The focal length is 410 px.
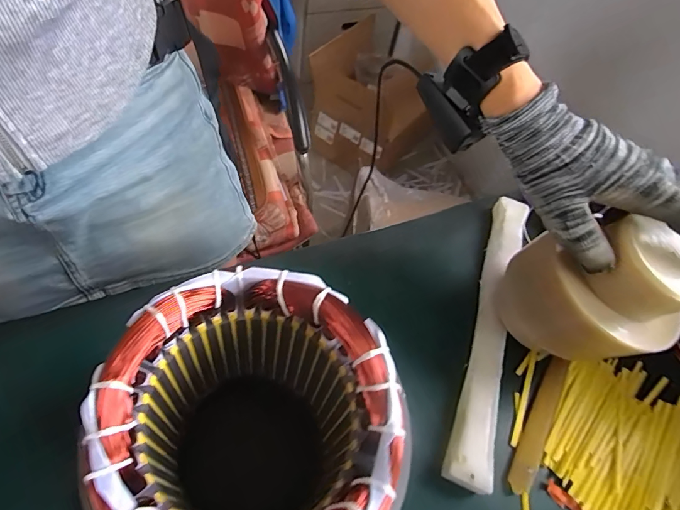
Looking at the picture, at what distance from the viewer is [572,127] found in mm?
304

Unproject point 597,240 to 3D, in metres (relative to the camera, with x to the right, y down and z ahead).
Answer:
(0.172, -0.011, 0.301)

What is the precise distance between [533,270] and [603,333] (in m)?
0.07

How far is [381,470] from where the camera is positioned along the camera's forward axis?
17.2 cm

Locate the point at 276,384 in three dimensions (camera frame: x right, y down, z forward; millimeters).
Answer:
(-57, 110, 346)

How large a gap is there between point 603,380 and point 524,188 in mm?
208

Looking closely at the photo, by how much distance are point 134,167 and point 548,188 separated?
0.35 meters

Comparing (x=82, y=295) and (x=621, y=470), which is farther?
(x=82, y=295)

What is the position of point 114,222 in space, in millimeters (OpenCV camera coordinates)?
(-239, -35, 400)

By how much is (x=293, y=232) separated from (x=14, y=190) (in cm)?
45.5

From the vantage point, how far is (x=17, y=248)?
1.241 feet

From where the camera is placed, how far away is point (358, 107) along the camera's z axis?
1.33 metres

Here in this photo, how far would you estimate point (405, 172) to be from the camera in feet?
5.00

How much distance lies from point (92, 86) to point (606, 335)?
1.375 ft

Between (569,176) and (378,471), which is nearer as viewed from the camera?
(378,471)

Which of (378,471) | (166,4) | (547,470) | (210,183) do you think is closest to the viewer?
(378,471)

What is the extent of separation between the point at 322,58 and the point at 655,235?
47.25 inches

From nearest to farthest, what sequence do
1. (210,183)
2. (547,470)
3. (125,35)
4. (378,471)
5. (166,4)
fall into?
(378,471) < (125,35) < (166,4) < (547,470) < (210,183)

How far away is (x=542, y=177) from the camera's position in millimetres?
303

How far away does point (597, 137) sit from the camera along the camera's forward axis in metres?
0.30

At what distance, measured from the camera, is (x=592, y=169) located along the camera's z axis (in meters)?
0.30

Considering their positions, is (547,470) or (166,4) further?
(547,470)

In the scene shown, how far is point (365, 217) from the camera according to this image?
2.818 feet
